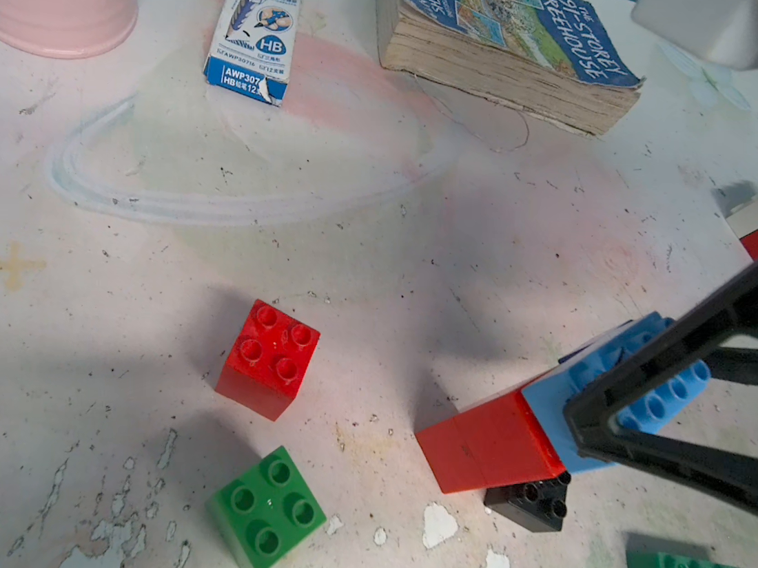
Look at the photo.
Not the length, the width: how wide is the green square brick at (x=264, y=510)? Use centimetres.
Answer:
I'd say 3.5 cm.
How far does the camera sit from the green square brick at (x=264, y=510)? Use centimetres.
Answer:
The green square brick at (x=264, y=510) sits about 17.1 cm away.
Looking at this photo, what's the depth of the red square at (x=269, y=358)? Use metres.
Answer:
0.194 m, roughly.
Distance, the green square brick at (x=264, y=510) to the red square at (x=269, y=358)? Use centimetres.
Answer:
Looks like 5.6 cm.
